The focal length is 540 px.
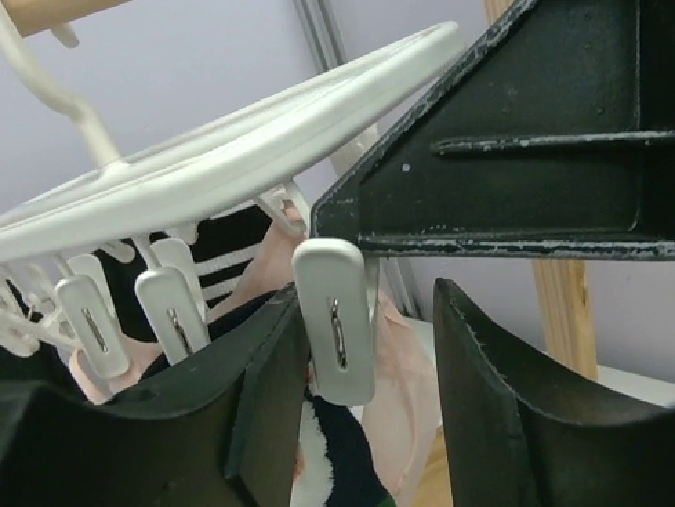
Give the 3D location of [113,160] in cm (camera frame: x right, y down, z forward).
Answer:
(-10.2, -4.3, 25.0)

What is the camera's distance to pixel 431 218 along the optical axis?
4.50 inches

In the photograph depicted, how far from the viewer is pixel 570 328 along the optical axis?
42.0cm

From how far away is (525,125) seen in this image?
10.7cm

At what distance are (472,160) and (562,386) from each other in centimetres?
5.2

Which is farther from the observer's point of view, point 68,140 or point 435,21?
point 435,21

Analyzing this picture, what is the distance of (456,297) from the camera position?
0.126 meters

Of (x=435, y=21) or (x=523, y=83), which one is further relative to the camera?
(x=435, y=21)

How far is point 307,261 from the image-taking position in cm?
12.1

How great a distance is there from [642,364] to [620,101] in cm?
64.7

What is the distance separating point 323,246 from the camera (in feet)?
0.389

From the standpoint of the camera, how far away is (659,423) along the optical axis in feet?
0.118

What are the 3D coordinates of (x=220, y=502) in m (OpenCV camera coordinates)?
(-0.015, 0.031, 0.070)

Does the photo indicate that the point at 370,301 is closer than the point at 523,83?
No

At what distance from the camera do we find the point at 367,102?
139mm

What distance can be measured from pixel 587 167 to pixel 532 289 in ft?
2.091

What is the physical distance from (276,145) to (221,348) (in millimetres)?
51

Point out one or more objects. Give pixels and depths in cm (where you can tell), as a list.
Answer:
- pale pink garment [407,362]
- dark striped sock [228,252]
- white peg [336,321]: 12.9 cm
